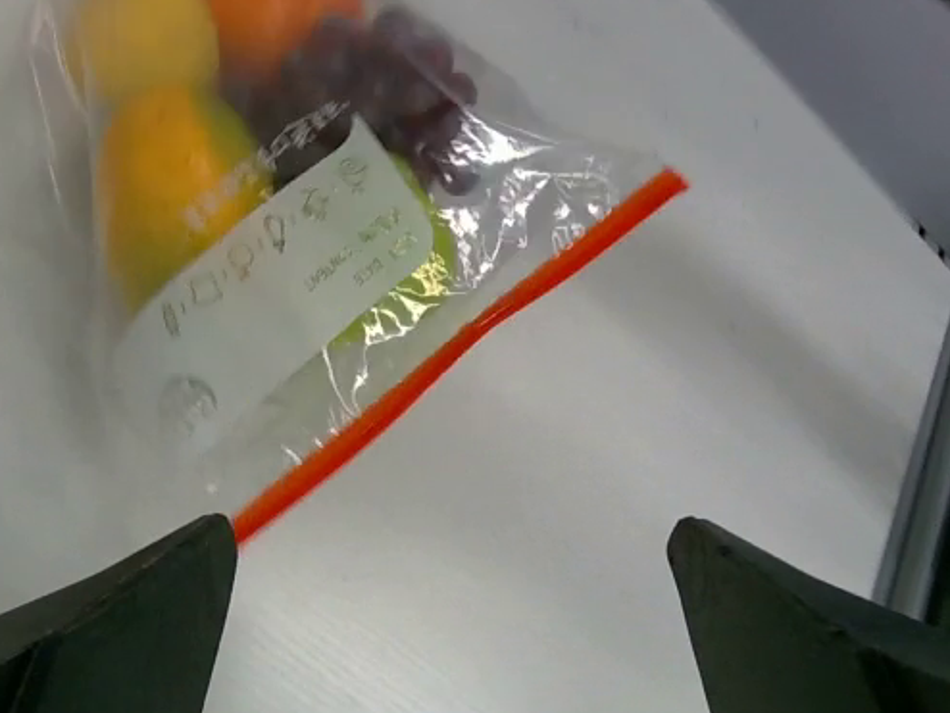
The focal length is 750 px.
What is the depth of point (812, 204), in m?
0.581
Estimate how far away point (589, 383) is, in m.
0.437
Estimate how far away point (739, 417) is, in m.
0.488
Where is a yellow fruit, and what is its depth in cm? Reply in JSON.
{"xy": [177, 175], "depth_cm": 27.0}
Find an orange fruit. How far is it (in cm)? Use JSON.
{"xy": [266, 12], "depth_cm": 32.6}
